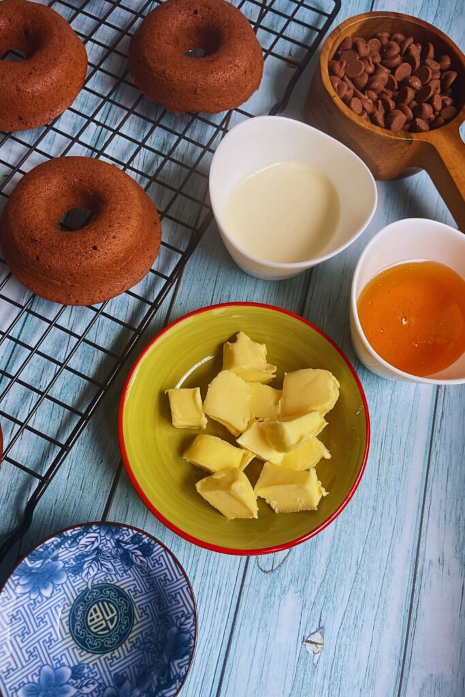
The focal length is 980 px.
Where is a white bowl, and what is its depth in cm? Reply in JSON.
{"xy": [299, 148], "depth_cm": 50.1}
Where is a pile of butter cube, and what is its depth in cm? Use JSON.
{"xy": [257, 432], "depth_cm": 46.6}
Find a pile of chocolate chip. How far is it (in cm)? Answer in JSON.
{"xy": [394, 82], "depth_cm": 50.7}
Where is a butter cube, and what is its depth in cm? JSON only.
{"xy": [289, 489], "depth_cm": 45.6}
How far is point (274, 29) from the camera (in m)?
0.548
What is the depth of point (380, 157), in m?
0.506
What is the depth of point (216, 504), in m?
0.456
